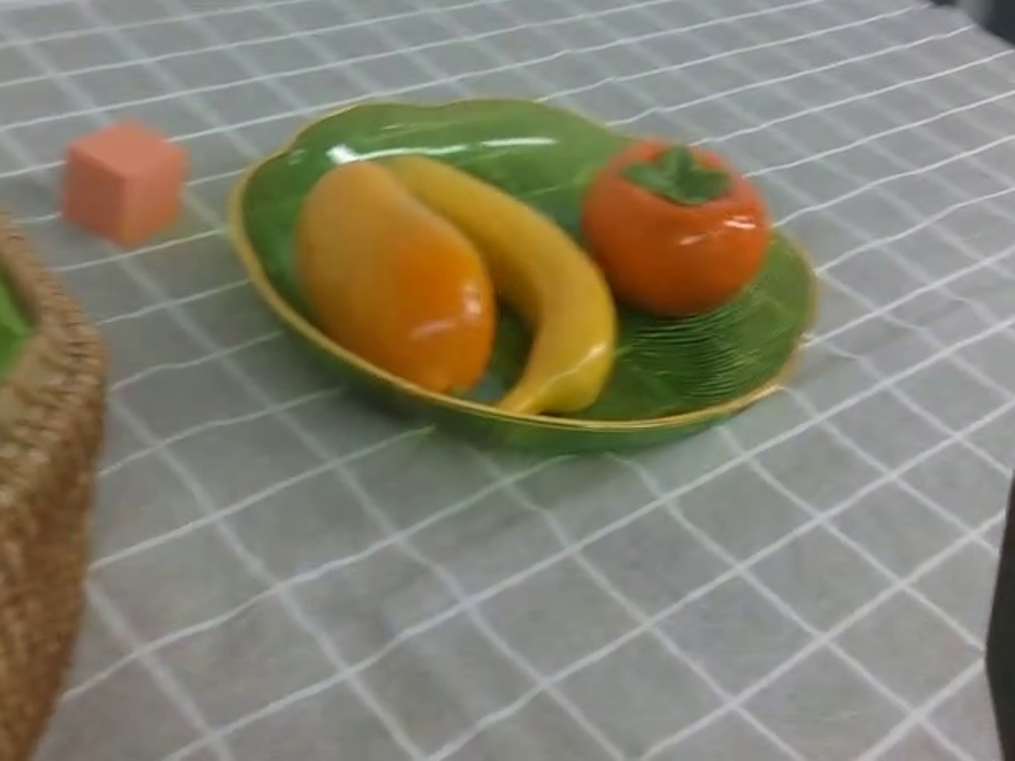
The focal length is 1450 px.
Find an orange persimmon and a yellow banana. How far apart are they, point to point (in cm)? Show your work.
Orange persimmon: at (675, 223), depth ≈ 63.1 cm
Yellow banana: at (546, 274), depth ≈ 60.4 cm
Offset in the image plane ≈ 6.0 cm
Depth offset = 63.1 - 60.4 = 2.7 cm
Straight-line distance = sqrt(offset in the image plane^2 + depth offset^2) = sqrt(6.0^2 + 2.7^2) = 6.6 cm
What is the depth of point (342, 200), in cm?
61.2
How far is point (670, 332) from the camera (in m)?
0.646
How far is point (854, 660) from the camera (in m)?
0.513
